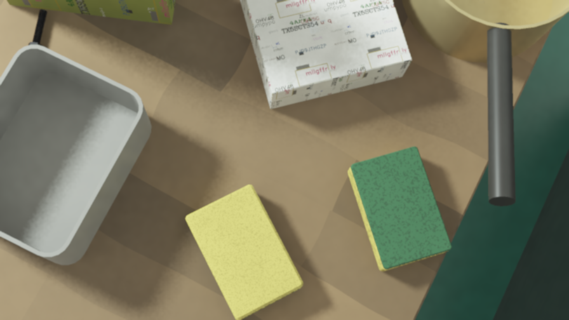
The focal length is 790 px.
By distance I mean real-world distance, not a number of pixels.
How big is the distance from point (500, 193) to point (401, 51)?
18.2 centimetres

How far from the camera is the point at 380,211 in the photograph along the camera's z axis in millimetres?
740

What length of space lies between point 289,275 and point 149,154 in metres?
0.183

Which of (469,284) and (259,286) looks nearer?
(259,286)

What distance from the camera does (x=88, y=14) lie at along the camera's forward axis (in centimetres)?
79.9

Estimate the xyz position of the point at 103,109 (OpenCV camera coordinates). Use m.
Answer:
(-0.178, -0.050, 0.774)

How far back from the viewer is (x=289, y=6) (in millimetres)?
759

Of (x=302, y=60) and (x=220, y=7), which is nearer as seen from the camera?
(x=302, y=60)

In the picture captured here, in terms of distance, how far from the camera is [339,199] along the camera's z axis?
769 millimetres

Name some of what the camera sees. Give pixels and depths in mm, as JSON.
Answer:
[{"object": "sponge", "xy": [399, 208], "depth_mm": 742}, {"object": "bolt", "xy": [39, 28], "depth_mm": 783}, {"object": "bin", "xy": [63, 151], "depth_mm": 762}]

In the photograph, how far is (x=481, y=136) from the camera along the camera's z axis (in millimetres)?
791

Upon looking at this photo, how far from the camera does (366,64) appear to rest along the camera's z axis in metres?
0.749

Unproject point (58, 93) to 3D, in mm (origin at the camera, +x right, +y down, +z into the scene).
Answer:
(-223, -65, 775)

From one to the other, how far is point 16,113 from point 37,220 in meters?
0.109

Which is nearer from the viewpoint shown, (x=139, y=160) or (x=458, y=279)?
(x=139, y=160)

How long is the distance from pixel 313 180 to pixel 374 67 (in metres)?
0.124

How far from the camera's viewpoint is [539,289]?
1.296 m

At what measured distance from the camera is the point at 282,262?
0.724m
